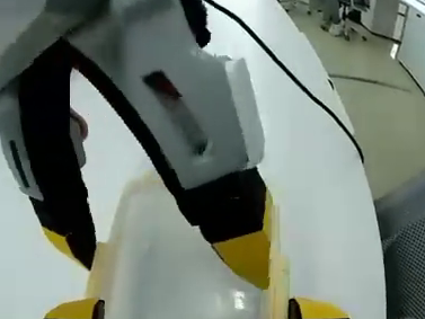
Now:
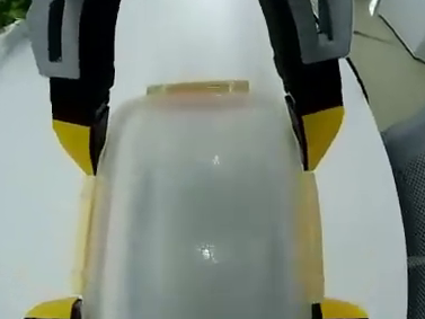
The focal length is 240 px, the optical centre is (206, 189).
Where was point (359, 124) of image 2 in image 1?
[352, 194]
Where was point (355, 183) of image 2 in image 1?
[339, 254]
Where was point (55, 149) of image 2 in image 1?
hidden
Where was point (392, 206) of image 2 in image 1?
[376, 276]
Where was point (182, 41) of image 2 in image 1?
hidden
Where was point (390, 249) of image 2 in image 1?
[368, 317]
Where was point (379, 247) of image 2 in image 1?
[356, 315]
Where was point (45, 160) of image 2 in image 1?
hidden
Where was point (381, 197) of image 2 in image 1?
[365, 267]
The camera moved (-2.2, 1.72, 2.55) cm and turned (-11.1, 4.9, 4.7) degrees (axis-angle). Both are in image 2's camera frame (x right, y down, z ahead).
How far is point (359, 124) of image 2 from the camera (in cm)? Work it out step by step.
In image 1: (352, 194)
Lens distortion: too large to triangulate
Depth by eye ≈ 19.9 cm
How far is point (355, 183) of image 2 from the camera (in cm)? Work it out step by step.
In image 1: (339, 254)
Lens distortion: too large to triangulate
Depth by eye ≈ 17.9 cm
